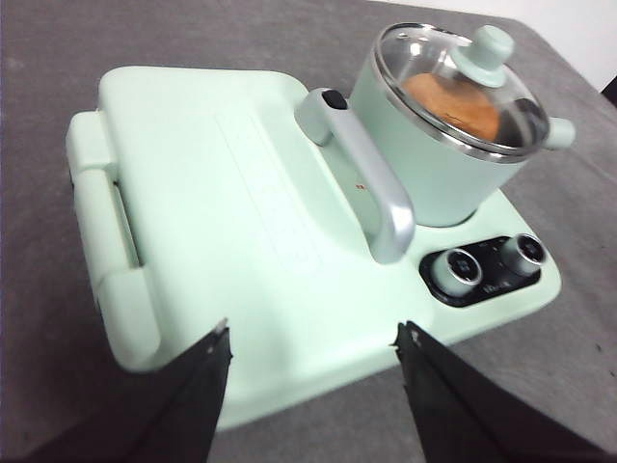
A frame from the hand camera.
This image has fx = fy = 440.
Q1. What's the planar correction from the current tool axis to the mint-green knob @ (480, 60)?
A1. right: 121 millimeters, up: 76 millimeters

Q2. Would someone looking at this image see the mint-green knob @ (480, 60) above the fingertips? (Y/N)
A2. Y

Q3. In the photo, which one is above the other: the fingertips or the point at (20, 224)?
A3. the point at (20, 224)

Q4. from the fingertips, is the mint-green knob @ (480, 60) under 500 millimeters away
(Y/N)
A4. Y

